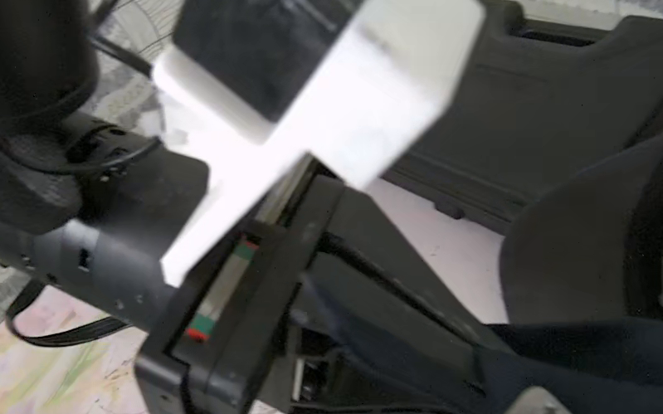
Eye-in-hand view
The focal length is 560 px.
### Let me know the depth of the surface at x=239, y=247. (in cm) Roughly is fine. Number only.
15

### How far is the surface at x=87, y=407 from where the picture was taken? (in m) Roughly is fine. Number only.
0.54

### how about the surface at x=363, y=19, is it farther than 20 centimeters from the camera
no

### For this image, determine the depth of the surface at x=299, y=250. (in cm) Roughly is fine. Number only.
15

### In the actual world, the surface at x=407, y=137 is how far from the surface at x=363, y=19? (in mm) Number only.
19

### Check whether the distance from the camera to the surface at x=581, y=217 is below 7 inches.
no

